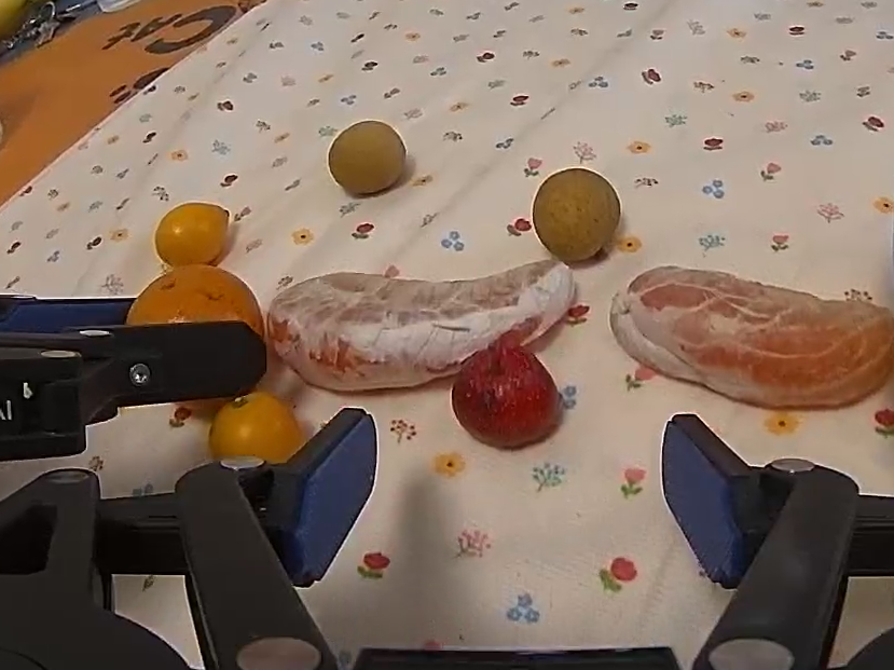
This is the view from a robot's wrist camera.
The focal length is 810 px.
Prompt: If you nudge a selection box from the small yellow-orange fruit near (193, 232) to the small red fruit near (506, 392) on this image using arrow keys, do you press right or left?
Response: Right

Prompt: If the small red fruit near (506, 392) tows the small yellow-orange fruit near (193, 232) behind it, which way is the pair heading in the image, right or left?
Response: Right

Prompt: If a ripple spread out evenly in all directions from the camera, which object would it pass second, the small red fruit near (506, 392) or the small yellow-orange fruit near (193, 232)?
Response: The small yellow-orange fruit

